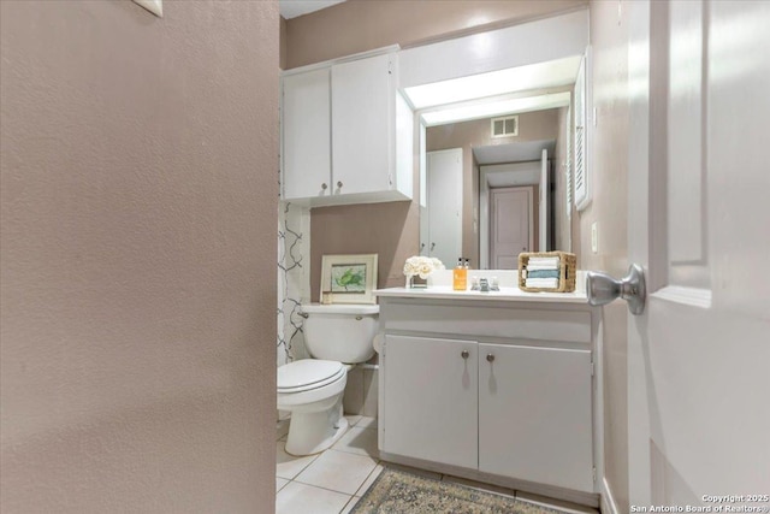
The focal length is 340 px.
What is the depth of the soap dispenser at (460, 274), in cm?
193.1
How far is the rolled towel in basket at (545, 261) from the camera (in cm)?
164.4
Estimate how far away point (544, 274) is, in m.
1.626
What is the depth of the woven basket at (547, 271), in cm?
158.1
